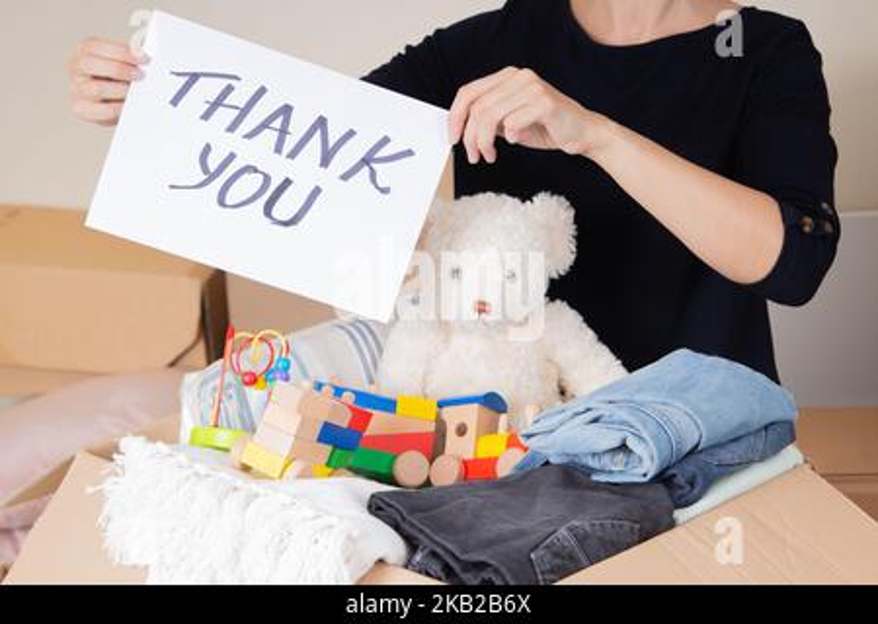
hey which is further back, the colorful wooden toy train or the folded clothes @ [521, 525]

the colorful wooden toy train

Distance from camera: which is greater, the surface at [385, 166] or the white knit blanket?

the surface at [385, 166]

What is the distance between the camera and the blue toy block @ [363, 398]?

around 176 cm

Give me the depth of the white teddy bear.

around 189 cm

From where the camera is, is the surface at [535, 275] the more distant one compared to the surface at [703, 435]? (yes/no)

yes

